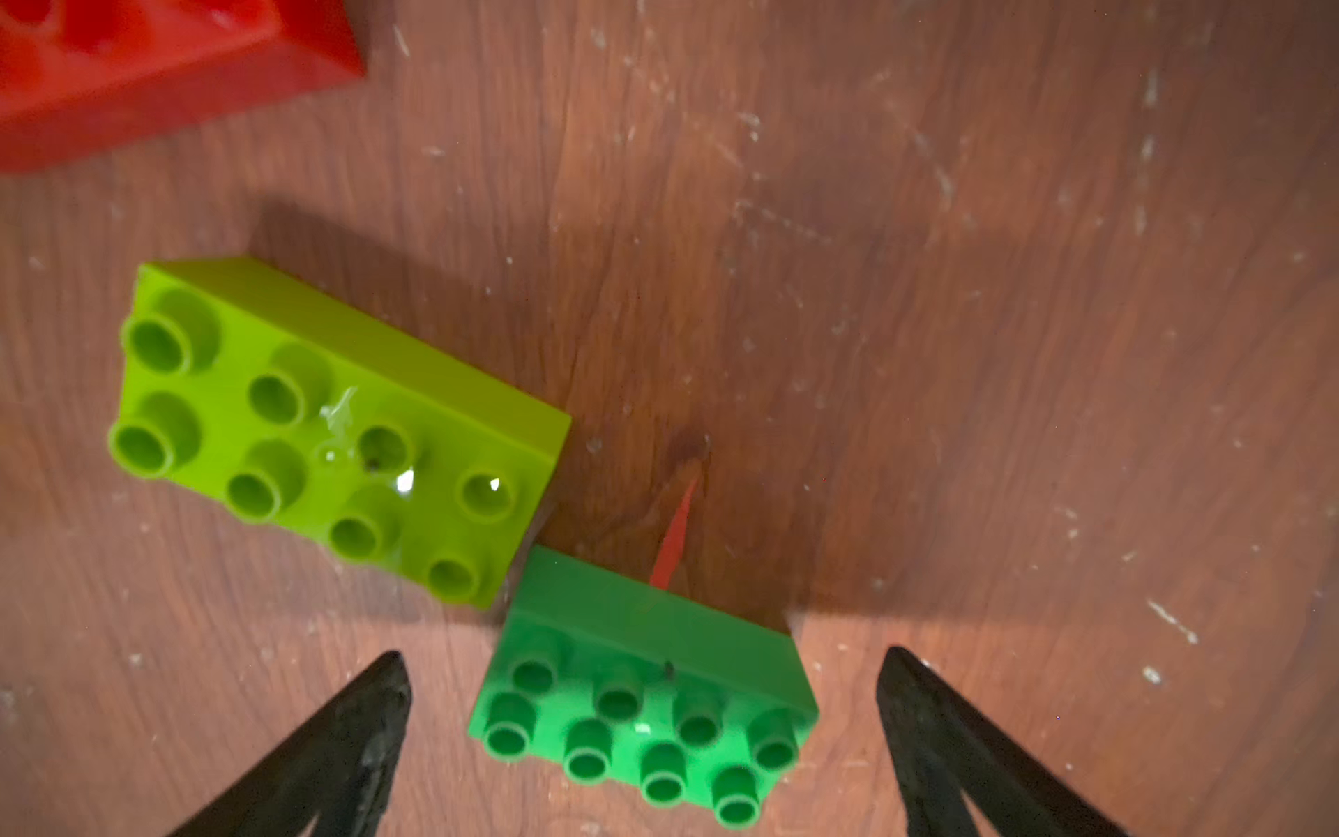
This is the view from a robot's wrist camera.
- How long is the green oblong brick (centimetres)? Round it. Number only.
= 6
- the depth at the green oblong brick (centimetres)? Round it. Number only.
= 9
